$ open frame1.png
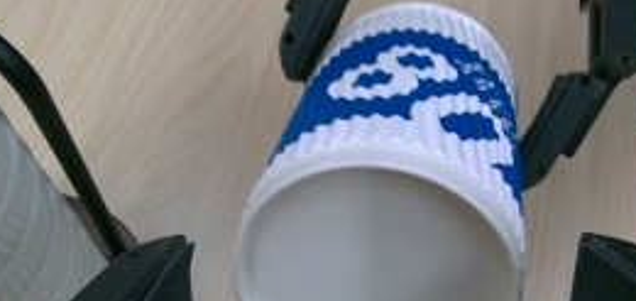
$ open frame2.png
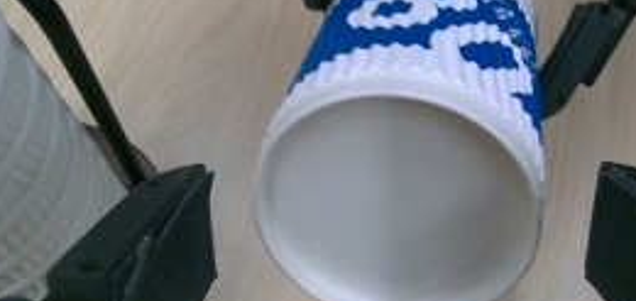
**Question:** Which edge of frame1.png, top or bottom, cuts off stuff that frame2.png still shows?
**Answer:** bottom

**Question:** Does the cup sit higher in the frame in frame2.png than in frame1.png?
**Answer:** yes

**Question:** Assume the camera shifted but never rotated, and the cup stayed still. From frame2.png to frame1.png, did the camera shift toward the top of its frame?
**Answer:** yes

